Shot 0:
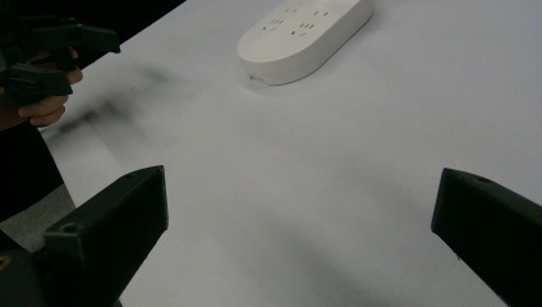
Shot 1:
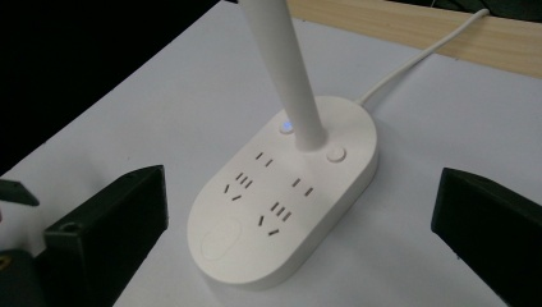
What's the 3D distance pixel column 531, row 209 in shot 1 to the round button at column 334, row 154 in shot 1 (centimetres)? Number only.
14.7

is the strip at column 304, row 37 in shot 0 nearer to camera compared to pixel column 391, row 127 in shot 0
No

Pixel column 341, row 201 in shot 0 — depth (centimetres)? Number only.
18.6

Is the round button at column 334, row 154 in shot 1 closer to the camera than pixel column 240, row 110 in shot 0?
Yes

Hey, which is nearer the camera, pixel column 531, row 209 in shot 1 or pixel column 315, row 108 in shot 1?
pixel column 531, row 209 in shot 1

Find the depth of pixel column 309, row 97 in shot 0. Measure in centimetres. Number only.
26.0

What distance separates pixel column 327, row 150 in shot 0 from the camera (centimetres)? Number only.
21.7

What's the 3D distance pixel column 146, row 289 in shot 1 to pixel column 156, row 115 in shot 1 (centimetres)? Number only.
21.9

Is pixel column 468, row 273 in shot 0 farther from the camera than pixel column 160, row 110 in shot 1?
No

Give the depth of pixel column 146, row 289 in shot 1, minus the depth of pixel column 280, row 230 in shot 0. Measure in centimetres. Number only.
5.0

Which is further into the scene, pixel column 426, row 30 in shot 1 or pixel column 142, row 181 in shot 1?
pixel column 426, row 30 in shot 1

